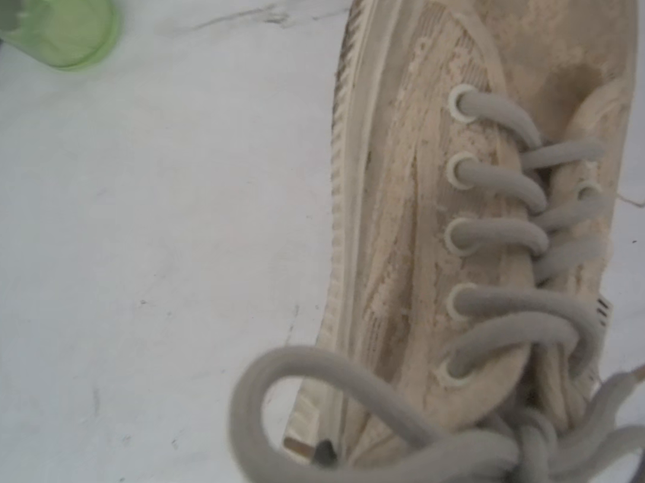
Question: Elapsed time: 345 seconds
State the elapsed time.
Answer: 345 seconds

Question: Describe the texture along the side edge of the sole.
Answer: Ribbed, with small ridges

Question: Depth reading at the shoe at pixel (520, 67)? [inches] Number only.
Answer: 4

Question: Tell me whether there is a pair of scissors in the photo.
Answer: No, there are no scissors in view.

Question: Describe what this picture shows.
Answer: A worn, dirty beige shoe with thick grey laces lies on a pale surface, with part of a translucent green object in the top left corner.

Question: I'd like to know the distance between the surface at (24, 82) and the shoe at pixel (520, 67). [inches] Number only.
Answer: 11

